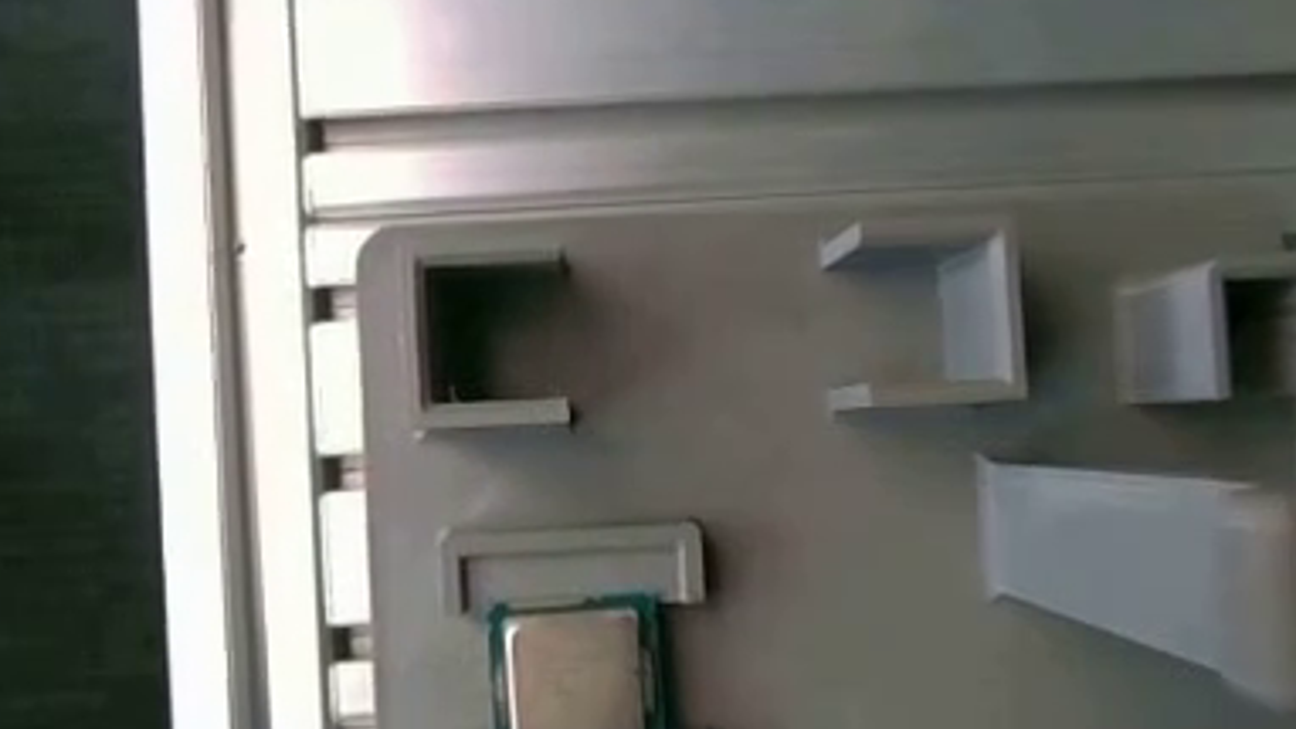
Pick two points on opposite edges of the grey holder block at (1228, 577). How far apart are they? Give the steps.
Physical span ≈ 2.7 cm
Endpoints: (1223, 679), (1234, 482)
Apparent span = √((1234 − 1223)² + (679 − 482)²) = 197 px
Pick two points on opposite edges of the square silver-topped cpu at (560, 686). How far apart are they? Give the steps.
Physical span ≈ 3.2 cm
Endpoints: (499, 690), (645, 682)
Apparent span = √((645 − 499)² + (690 − 682)²) = 146 px
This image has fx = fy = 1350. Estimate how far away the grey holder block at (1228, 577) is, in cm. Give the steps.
Distance from the camera = focal length × physical span ÷ apparent span = 1350 × 2.7 ÷ 197 = 18.5 cm
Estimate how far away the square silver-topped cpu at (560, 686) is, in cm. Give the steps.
Distance from the camera = focal length × physical span ÷ apparent span = 1350 × 3.2 ÷ 146 = 29.6 cm
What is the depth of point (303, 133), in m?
0.32
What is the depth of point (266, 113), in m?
0.32
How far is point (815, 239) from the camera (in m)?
0.31
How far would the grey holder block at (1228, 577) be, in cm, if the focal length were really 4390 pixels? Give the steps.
Distance from the camera = focal length × physical span ÷ apparent span = 4390 × 2.7 ÷ 197 = 60.2 cm
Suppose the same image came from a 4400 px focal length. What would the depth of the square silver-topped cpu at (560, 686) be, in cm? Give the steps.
Distance from the camera = focal length × physical span ÷ apparent span = 4400 × 3.2 ÷ 146 = 96.4 cm
